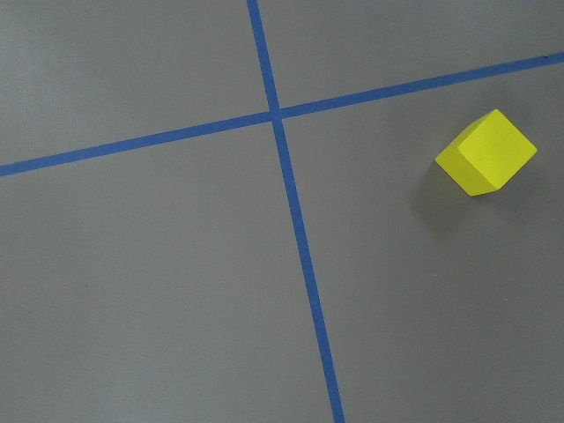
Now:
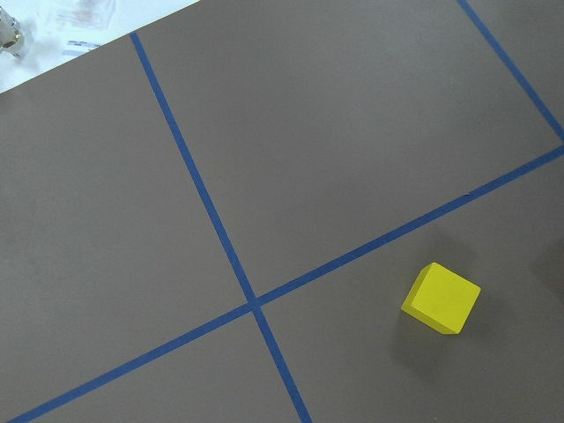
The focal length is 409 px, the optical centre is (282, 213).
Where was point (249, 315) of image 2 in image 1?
[268, 124]
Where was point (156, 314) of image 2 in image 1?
[162, 97]
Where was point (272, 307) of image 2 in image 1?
[295, 123]
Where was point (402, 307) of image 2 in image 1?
[436, 158]
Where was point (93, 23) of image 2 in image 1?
out of view
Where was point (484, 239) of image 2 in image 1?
[547, 109]
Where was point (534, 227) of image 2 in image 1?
out of view
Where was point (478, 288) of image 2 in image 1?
[535, 149]
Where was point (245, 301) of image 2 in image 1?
[266, 109]
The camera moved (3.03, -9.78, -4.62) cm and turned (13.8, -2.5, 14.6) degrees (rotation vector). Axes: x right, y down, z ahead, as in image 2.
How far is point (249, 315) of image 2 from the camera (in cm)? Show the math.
In image 1: (268, 124)
Lens distortion: small
Corrected for the turn = (268, 124) rotated by (-13.8, 2.5, -14.6) degrees = (277, 227)
Disparity in y = 227 - 315 = -88 px
Pixels from centre = 227 - 213 = 14 px
Depth = (focal length * move down - pixels from centre * move ahead) / disparity = (409 * (-9.78) - 14 * (-4.62)) / (-88) = (-4000.02 - (-64.68)) / (-88) = -3935.34 / (-88) = 44.7 cm
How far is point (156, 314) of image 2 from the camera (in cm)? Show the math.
In image 1: (162, 97)
Lens distortion: small
Corrected for the turn = (162, 97) rotated by (-13.8, 2.5, -14.6) degrees = (172, 228)
Disparity in y = 228 - 314 = -86 px
Pixels from centre = 228 - 213 = 15 px
Depth = (focal length * move down - pixels from centre * move ahead) / disparity = (409 * (-9.78) - 15 * (-4.62)) / (-86) = (-4000.02 - (-69.3)) / (-86) = -3930.72 / (-86) = 45.7 cm
